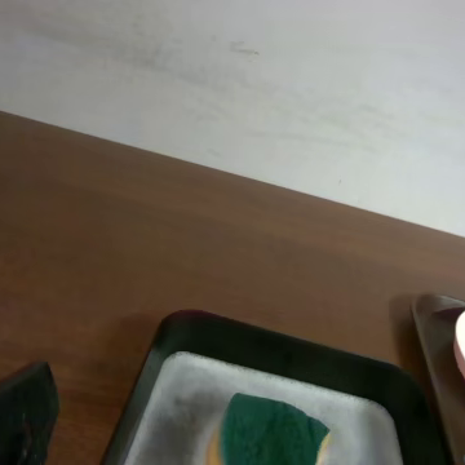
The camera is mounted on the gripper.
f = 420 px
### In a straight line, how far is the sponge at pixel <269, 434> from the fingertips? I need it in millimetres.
167 mm in a straight line.

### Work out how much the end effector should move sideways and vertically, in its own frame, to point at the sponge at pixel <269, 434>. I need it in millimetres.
The gripper should go 2 mm to the right and 137 mm down.

